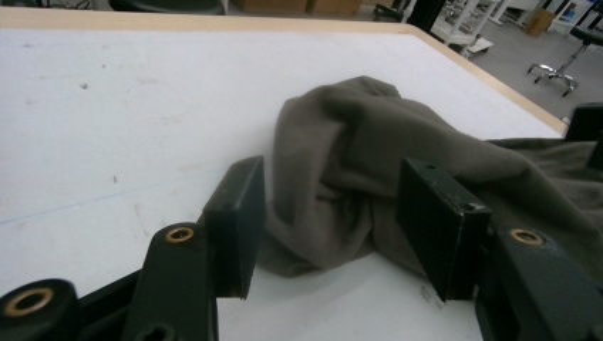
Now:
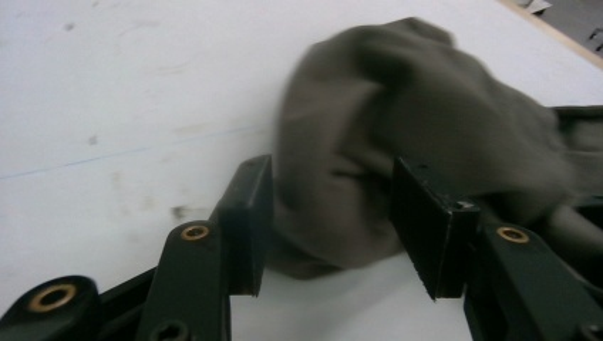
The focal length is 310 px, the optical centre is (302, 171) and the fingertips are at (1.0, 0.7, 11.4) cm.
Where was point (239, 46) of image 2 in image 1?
[226, 99]
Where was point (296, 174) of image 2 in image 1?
[289, 197]
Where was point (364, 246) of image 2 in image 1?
[335, 250]
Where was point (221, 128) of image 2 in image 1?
[216, 166]
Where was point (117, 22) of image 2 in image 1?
[123, 80]
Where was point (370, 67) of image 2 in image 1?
[336, 112]
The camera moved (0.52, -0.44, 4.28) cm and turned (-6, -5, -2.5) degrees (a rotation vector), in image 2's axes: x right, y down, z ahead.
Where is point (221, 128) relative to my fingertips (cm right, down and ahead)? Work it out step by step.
In image 1: (216, 166)
Lens distortion: small
With the camera's turn undone = (216, 166) rotated by (6, 5, 2.5) degrees = (245, 131)
Shift in x = 245 − 221 = 24 px
Pixels from centre = 245 − 302 = -57 px
Depth = (focal length × move right − pixels from centre × move ahead) / shift = (310 × 0.52 − (-57) × 4.28) / 24 = (161.2 − (-243.96)) / 24 = 405.16 / 24 = 16.9 cm
Right of the camera = (x − centre x) × depth / focal length = (221 − 302) × 16.9 / 310 = -4.4 cm
Down from the camera = (y − centre y) × depth / focal length = (128 − 171) × 16.9 / 310 = -2.3 cm
Offset = (right, down, depth) − fingertips = (-4.4, -2.3, 16.9) − (1.0, 0.7, 11.4) = (-5.4, -3.0, 5.5) cm
Between the fingers? no
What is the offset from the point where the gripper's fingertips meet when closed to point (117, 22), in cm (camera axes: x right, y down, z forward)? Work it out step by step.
In image 1: (123, 80)
Lens distortion: small
With the camera's turn undone = (123, 80) rotated by (6, 5, 2.5) degrees = (156, 41)
Shift in x = 156 − 117 = 39 px
Pixels from centre = 156 − 302 = -146 px
Depth = (focal length × move right − pixels from centre × move ahead) / shift = (310 × 0.52 − (-146) × 4.28) / 39 = (161.2 − (-624.88)) / 39 = 786.08 / 39 = 20.2 cm
Right of the camera ≈ -12.2 cm
Down from the camera ≈ -9.9 cm
Offset = (right, down, depth) − fingertips = (-12.2, -9.9, 20.2) − (1.0, 0.7, 11.4) = (-13.2, -10.6, 8.8) cm
Between the fingers? no
